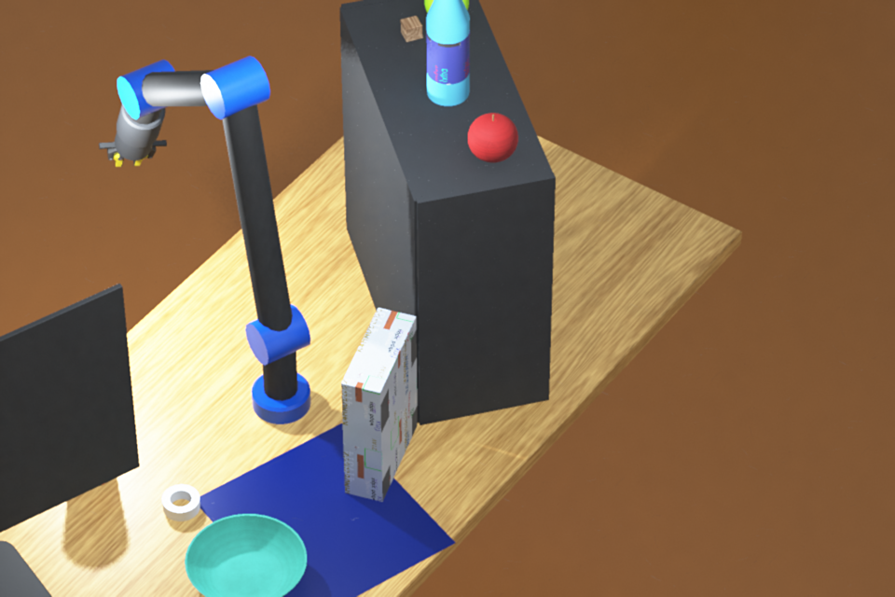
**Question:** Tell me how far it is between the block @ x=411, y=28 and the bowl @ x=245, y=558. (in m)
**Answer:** ~0.80 meters

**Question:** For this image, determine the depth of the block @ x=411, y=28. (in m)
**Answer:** ~4.88 meters

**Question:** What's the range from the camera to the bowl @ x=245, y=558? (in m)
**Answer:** ~4.78 meters

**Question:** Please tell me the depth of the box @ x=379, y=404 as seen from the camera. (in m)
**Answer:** ~4.72 meters

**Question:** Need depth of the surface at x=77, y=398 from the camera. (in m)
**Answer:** ~4.58 meters

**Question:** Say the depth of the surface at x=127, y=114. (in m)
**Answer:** ~4.98 meters

